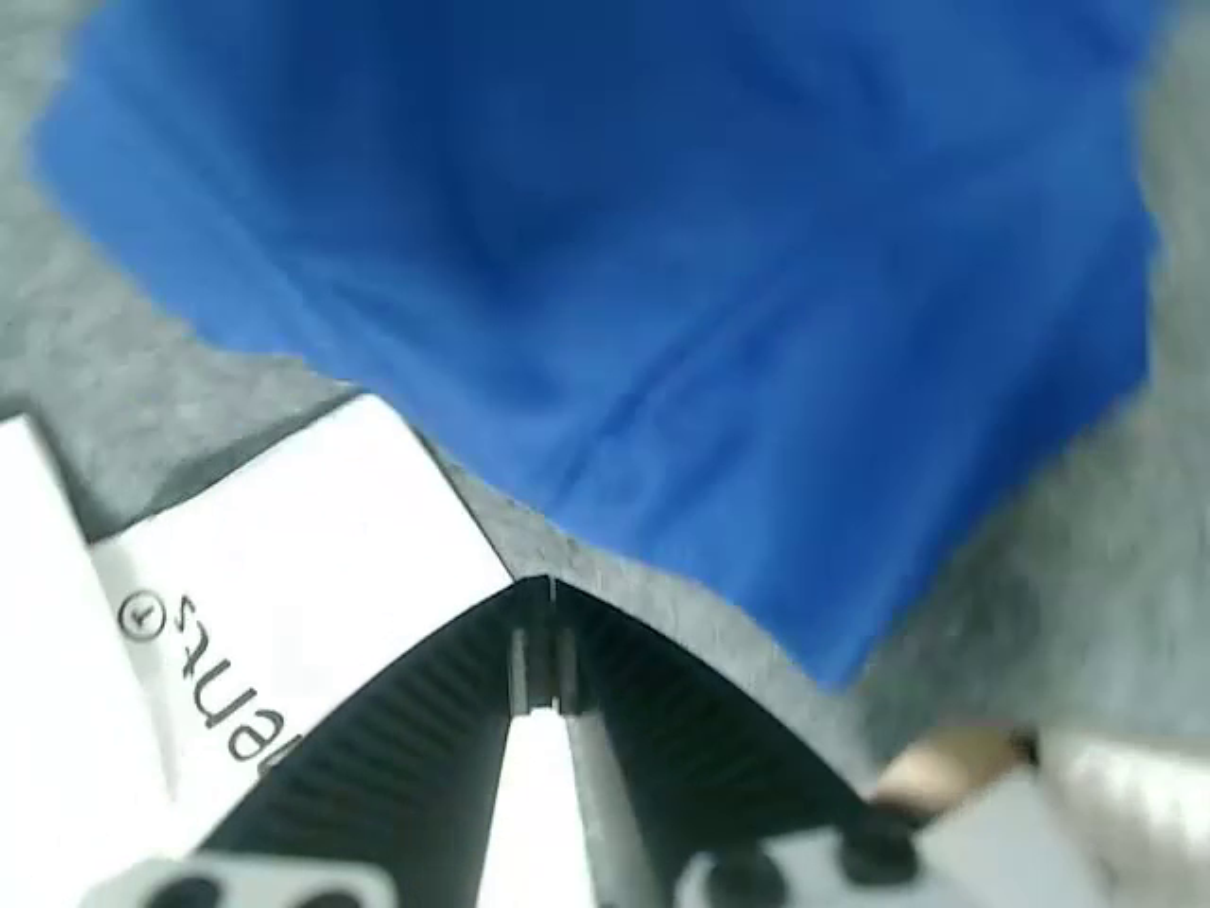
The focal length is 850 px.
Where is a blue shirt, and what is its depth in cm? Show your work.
Location: (719, 248)
Endpoints: (218, 343), (1146, 343)
Apparent size = 1146 - 218 = 928 px
Actual size: about 19.9 cm
Distance from the camera = focal length * actual size / apparent size = 850 * 19.9 / 928 = 18.2 cm
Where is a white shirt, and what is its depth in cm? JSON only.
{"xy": [305, 532], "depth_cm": 19.4}
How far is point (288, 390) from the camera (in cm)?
19.1
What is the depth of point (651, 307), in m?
0.179
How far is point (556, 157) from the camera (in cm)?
17.1
